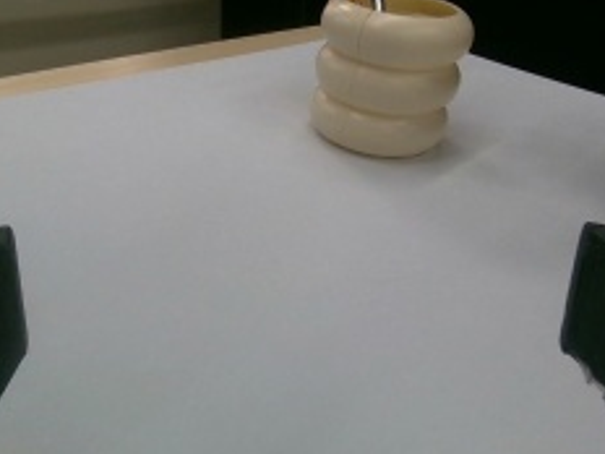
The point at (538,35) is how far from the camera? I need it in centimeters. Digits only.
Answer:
109.2
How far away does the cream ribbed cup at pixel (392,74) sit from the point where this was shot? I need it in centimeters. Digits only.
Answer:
37.7
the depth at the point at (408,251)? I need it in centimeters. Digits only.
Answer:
31.9
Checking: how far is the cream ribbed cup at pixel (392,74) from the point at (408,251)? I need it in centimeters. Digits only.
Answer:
12.7
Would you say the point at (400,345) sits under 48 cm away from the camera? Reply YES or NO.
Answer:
YES
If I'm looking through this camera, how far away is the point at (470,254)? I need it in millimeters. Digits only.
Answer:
326
